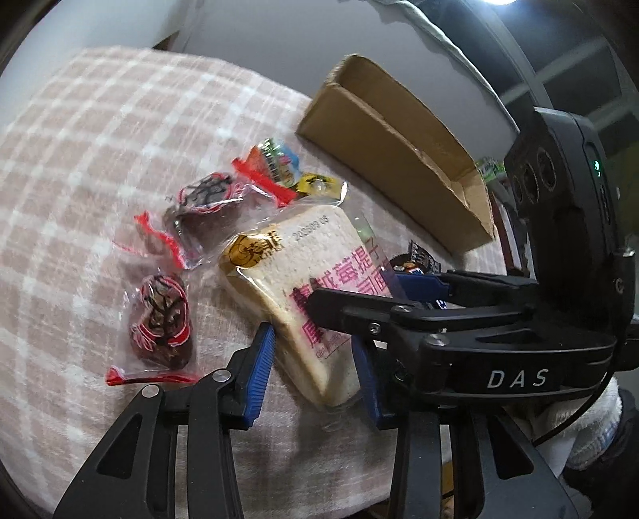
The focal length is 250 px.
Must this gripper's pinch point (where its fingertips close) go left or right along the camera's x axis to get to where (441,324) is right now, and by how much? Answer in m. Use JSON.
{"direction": "right", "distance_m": 0.044}

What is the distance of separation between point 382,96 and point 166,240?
1.067ft

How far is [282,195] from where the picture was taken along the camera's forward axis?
15.1 centimetres

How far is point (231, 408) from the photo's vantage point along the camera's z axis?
0.064 metres

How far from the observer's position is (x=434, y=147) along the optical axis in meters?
0.315

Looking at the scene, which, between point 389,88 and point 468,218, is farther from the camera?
point 389,88

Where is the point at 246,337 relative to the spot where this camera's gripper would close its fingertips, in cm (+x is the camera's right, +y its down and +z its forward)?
(-4.0, 0.8, 0.4)

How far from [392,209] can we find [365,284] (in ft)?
0.458

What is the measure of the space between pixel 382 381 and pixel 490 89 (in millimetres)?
858

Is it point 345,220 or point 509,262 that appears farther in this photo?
point 509,262

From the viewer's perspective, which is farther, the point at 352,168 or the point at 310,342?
the point at 352,168

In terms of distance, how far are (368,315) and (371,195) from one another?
0.171m

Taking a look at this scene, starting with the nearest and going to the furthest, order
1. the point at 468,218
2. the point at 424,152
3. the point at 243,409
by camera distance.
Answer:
the point at 243,409 → the point at 468,218 → the point at 424,152

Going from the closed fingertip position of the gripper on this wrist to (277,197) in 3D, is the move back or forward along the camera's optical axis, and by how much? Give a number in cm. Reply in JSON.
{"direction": "forward", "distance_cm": 1.9}

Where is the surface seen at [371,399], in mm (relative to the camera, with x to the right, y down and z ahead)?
(19, 45, 72)

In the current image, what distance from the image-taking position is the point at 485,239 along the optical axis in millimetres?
234

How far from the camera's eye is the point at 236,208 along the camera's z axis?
0.421 ft

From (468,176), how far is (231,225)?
37.2cm

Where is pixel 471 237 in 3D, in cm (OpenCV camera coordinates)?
(18.0, -3.2, 24.2)

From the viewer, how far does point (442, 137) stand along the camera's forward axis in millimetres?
299

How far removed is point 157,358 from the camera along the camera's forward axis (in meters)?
0.083

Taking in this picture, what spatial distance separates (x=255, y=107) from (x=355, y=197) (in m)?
0.130

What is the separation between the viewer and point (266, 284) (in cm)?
11.3

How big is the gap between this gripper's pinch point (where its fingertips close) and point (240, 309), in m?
0.045

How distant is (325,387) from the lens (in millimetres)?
116

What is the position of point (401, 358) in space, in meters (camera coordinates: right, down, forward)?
(0.028, 0.031, 0.073)

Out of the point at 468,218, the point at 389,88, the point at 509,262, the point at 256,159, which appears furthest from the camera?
the point at 509,262
